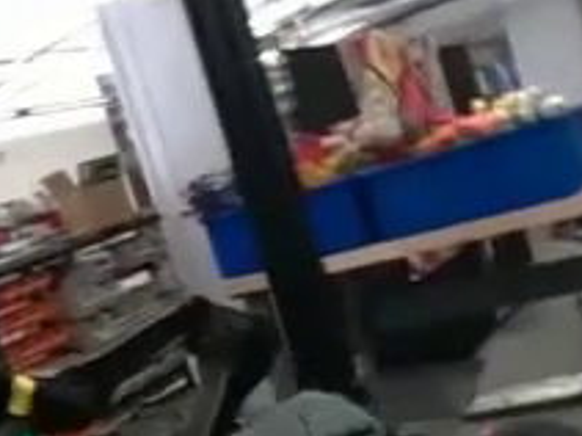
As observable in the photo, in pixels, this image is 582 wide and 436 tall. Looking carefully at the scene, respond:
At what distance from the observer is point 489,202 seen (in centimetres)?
208.1

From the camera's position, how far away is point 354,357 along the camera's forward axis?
62.7 centimetres

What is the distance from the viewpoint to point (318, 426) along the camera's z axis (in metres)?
0.10

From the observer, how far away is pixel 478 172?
2082 mm

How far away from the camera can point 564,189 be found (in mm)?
2016

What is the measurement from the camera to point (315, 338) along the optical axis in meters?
0.62
